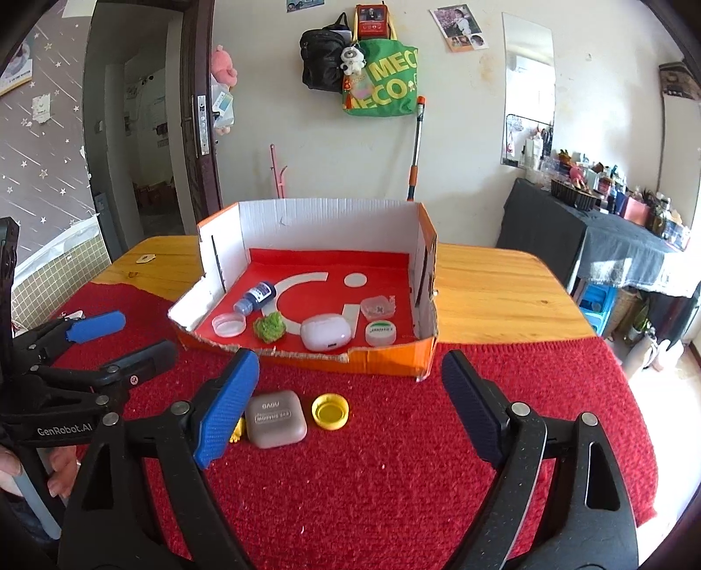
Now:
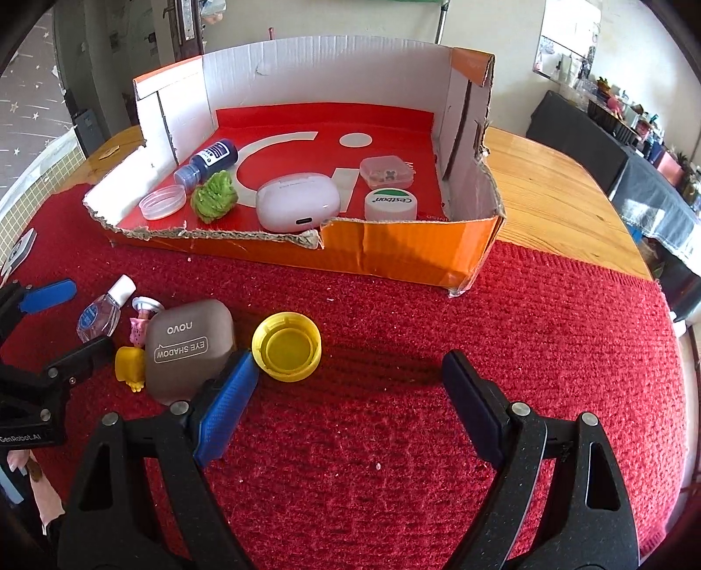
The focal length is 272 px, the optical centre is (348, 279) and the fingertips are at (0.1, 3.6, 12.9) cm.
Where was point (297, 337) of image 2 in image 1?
[333, 407]
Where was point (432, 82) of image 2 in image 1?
[406, 232]
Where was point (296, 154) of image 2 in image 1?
[316, 293]
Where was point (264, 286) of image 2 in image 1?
[311, 382]
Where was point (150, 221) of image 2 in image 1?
[222, 337]
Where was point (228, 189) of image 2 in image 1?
[281, 323]
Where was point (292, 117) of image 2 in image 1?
[308, 260]
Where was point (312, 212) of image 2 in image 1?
[336, 340]
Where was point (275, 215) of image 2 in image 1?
[315, 343]
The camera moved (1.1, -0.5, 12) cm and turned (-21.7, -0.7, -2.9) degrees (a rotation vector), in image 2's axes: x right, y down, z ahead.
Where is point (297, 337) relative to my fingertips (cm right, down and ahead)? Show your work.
In image 1: (333, 407)
Lens distortion: too large to triangulate
Depth ≈ 11.9 cm
Right of the camera = (x - centre x) * depth / focal length = (297 - 348) * 11.9 / 272 = -2.2 cm
Down from the camera = (y - centre y) * depth / focal length = (337 - 279) * 11.9 / 272 = 2.5 cm
Offset = (right, down, depth) - fingertips = (-2.2, 2.5, 11.9) - (0.1, 3.6, 12.9) = (-2.3, -1.1, -1.0) cm
Between the fingers? maybe
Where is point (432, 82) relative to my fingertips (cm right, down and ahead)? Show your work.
In image 1: (406, 232)
Lens distortion: too large to triangulate
Depth ≈ 20.7 cm
Right of the camera ≈ 8.3 cm
Down from the camera ≈ -19.5 cm
Offset = (right, down, depth) - fingertips = (8.3, -19.5, 20.7) - (0.1, 3.6, 12.9) = (8.2, -23.1, 7.8) cm
Between the fingers? no
